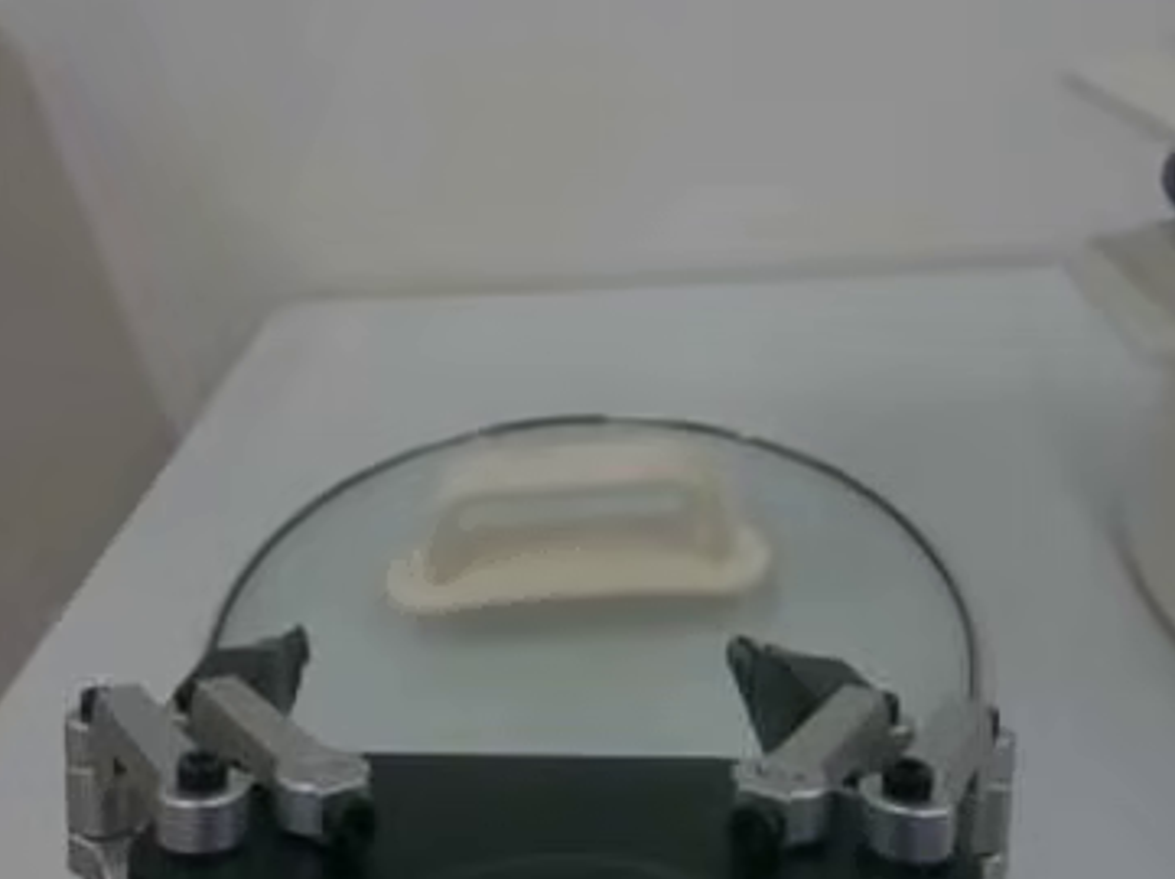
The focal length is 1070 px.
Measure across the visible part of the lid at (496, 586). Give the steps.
Physical size ≈ 28.9 cm
Edges: (235, 586), (952, 586)
Size in the image = 952 − 235 = 717 px
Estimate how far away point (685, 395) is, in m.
0.555
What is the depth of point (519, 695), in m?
0.386
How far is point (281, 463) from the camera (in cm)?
54.3
